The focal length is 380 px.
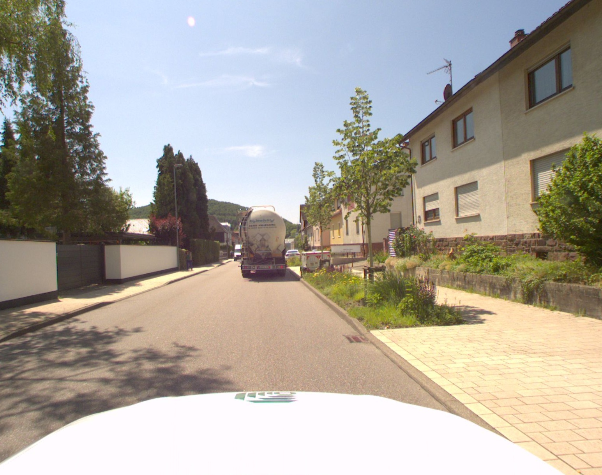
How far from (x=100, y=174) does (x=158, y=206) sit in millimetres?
19818

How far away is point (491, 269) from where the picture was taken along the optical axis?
1033 cm

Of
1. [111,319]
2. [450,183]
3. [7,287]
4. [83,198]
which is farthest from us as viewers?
[450,183]

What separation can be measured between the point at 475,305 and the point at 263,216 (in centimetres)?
1222

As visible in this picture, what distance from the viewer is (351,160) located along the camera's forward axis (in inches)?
372

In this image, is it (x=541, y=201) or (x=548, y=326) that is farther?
(x=541, y=201)

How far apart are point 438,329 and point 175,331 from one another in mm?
4755

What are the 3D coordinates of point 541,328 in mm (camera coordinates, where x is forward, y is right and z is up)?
(6583, 3841, -1465)

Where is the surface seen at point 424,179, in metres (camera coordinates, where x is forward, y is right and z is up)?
(20.51, 6.21, 2.94)

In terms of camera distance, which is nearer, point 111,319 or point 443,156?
point 111,319

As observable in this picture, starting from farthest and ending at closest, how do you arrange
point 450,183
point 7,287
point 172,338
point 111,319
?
1. point 450,183
2. point 7,287
3. point 111,319
4. point 172,338

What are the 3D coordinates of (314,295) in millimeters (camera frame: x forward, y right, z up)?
(12676, 344, -1926)

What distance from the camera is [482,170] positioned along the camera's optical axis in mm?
15396

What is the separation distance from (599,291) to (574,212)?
1901mm

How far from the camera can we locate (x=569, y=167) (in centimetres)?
826

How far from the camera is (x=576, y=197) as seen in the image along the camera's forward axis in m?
7.81

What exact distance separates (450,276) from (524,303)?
3.48 metres

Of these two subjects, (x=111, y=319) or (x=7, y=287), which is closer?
(x=111, y=319)

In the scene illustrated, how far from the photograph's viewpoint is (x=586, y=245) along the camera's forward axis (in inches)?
306

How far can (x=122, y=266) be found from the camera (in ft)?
56.6

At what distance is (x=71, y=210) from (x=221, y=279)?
27.0 ft

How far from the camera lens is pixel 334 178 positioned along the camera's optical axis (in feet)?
30.3

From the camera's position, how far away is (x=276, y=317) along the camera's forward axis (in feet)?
28.3
